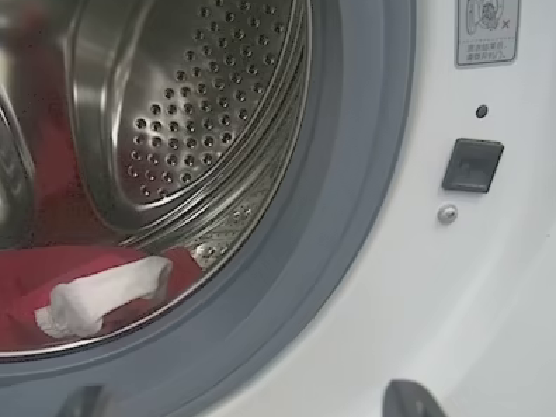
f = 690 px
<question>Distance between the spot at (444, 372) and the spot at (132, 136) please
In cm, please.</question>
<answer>About 39.9 centimeters apart.</answer>
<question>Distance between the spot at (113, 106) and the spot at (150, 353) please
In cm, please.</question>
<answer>About 33.4 centimeters apart.</answer>
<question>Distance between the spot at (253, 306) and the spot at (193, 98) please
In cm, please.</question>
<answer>About 36.6 centimeters apart.</answer>
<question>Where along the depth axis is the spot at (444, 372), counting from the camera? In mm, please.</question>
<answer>I'd say 329 millimeters.</answer>
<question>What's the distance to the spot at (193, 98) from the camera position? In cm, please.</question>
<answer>Close to 63.9 centimeters.</answer>
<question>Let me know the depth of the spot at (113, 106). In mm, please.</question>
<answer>About 616 millimeters.</answer>
